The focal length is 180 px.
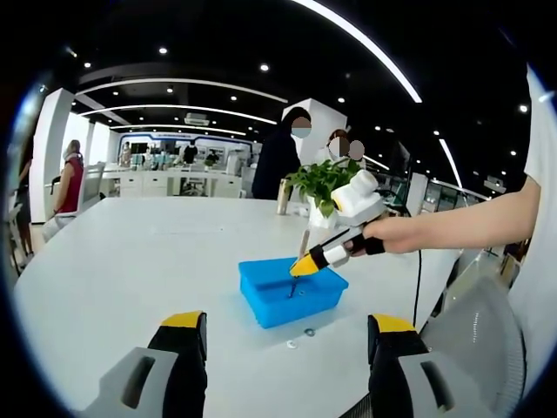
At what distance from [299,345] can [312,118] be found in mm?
3205

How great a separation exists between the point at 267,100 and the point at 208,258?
384.0 centimetres

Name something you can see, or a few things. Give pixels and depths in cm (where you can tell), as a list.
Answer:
- worktop (130, 262)
- blue container (291, 306): 24.8 cm

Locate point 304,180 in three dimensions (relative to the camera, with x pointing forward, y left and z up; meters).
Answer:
(0.777, -0.061, 0.195)

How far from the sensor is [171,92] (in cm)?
245.7

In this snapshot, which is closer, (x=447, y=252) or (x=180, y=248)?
(x=180, y=248)

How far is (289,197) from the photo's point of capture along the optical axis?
95.5 centimetres

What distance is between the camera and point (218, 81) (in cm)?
230.3

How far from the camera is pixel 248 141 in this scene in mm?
4502

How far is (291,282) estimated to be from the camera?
371 millimetres

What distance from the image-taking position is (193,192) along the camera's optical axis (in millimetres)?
3929

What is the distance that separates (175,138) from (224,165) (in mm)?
1677

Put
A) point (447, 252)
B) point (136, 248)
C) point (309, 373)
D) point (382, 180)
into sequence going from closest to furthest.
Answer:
1. point (309, 373)
2. point (136, 248)
3. point (447, 252)
4. point (382, 180)

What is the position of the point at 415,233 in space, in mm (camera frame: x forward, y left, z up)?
(222, -181, -11)

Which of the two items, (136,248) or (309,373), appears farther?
(136,248)

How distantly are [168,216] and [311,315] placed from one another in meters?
0.636

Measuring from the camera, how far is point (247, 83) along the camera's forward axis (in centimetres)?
240.4

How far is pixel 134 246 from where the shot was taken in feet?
1.152
